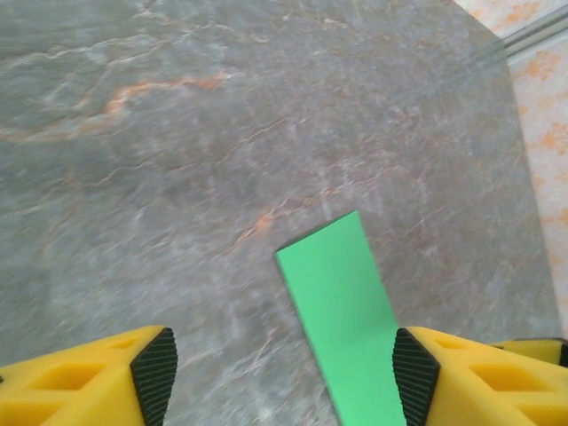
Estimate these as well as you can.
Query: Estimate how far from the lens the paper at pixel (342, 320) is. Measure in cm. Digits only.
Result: 26.5
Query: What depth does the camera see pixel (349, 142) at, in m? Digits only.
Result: 0.308
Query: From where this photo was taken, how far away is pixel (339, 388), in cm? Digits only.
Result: 25.1
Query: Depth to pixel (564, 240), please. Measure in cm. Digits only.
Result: 60.3
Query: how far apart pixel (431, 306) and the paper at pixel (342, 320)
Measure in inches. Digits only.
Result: 5.0
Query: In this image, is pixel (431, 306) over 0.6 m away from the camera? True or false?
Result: False
